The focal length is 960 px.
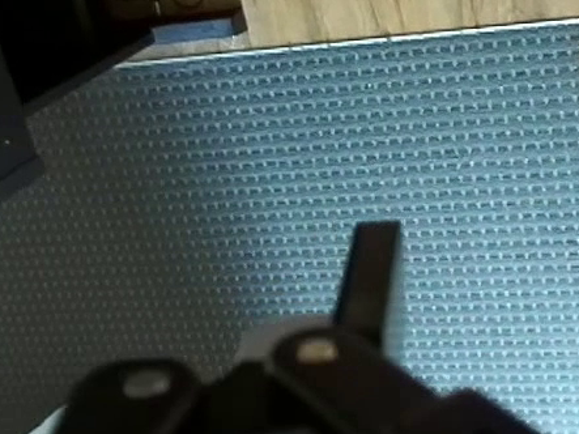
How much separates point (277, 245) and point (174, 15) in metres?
0.485

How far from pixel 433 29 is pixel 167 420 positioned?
62.94 inches

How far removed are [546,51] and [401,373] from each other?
1.555 m

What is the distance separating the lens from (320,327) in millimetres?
122

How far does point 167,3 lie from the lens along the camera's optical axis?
1807 millimetres

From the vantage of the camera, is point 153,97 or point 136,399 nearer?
point 136,399

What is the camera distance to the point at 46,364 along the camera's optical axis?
2327 mm

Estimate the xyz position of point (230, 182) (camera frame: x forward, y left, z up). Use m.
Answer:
(1.926, 0.108, 0.069)

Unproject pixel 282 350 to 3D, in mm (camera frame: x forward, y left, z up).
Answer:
(118, 0, -16)

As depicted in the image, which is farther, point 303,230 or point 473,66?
point 303,230

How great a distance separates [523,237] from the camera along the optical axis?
68.91 inches

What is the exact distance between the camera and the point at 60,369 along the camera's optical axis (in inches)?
91.27

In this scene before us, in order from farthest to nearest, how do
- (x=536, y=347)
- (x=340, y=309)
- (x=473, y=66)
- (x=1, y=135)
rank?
1. (x=536, y=347)
2. (x=473, y=66)
3. (x=1, y=135)
4. (x=340, y=309)

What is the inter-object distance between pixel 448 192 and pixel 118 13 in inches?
27.30

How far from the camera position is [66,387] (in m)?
2.338

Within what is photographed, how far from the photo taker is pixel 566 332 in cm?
181.3

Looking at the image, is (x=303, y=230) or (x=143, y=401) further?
(x=303, y=230)

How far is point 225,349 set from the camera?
83.84 inches

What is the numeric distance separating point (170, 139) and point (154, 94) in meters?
0.091

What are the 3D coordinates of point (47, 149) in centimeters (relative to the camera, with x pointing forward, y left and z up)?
(204.3, 46.7, 13.7)

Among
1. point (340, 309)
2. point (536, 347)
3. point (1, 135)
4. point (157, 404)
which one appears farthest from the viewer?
point (536, 347)

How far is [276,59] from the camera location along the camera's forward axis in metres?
1.771

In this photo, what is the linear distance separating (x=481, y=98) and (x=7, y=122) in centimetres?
80.4
